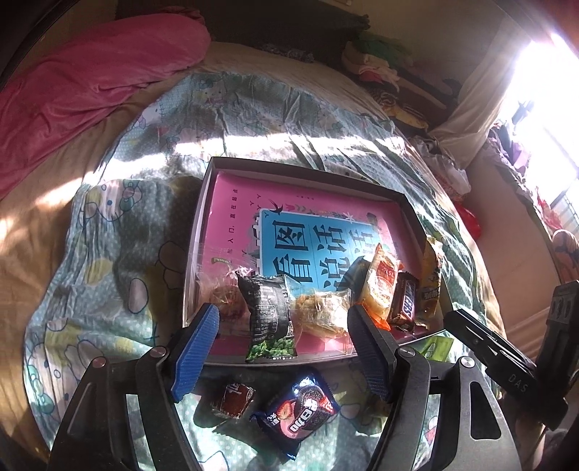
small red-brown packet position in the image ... (233, 397)
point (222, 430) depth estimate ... 128 millimeters
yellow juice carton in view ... N
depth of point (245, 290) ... 158 millimeters
